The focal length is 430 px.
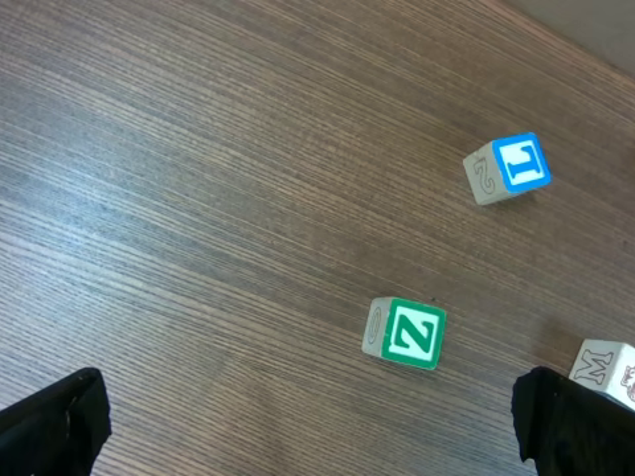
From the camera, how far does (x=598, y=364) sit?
23.8cm

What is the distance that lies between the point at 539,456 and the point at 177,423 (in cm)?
17.3

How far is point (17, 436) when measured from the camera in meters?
0.068

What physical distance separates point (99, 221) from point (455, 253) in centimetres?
19.8

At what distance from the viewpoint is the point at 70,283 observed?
0.213 metres

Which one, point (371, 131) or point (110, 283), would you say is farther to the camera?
point (371, 131)

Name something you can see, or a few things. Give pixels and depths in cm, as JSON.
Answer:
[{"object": "blue cube", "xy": [512, 168], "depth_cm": 23.6}]

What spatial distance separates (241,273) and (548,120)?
0.738 ft

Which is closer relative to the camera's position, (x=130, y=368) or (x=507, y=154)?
(x=130, y=368)

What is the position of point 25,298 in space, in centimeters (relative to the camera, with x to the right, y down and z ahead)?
(-14.2, 2.9, 20.8)

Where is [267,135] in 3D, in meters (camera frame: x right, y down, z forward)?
(-0.028, -0.059, 0.247)

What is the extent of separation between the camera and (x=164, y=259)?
0.734ft

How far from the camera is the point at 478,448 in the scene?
9.32 inches

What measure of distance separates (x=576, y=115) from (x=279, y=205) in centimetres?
21.4

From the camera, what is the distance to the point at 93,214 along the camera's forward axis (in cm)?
22.1

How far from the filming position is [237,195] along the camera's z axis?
0.778 ft

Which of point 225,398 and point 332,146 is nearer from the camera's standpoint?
point 225,398

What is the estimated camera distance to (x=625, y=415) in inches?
2.75
